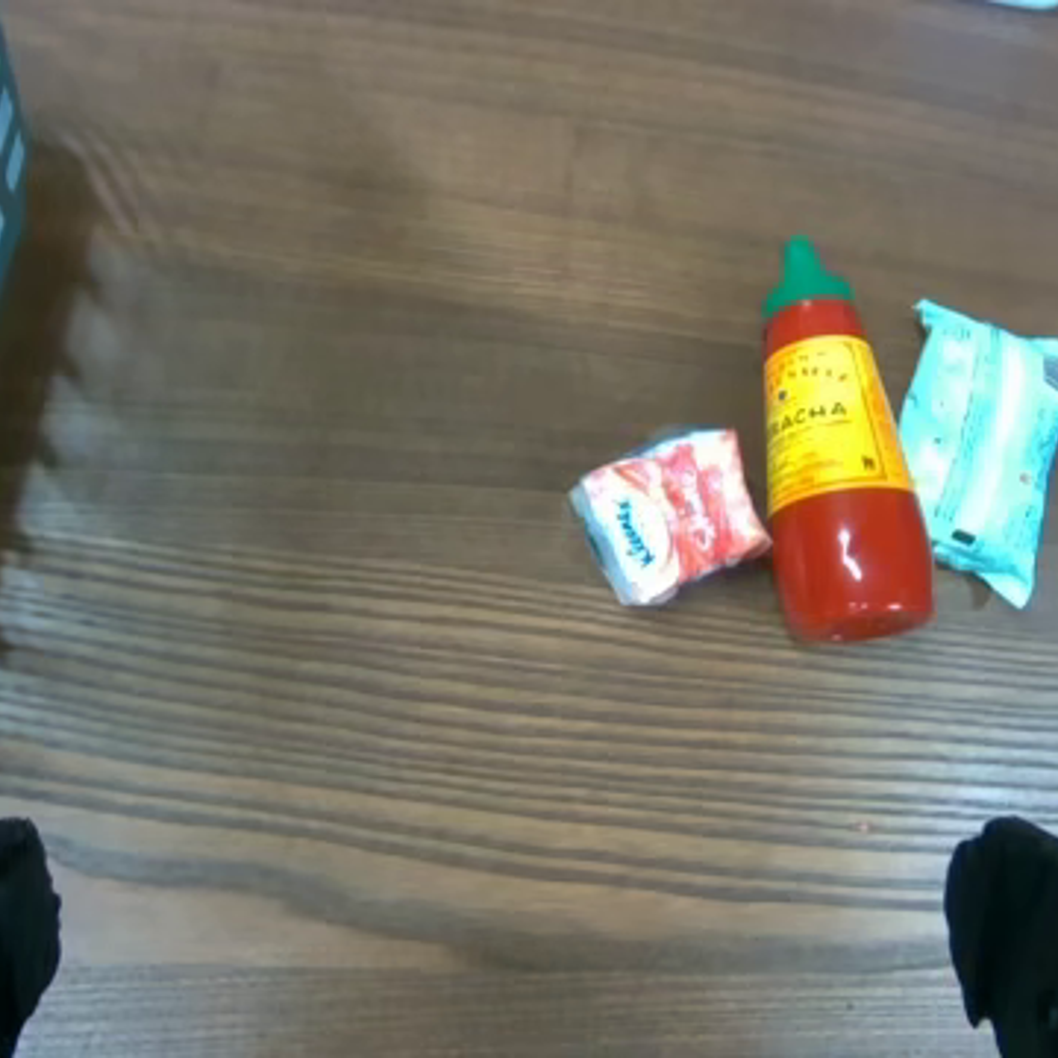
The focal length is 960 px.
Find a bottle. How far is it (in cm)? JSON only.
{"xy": [844, 504], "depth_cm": 36.5}
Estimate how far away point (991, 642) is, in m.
0.423
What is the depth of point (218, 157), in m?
0.410
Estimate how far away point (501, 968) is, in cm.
35.3
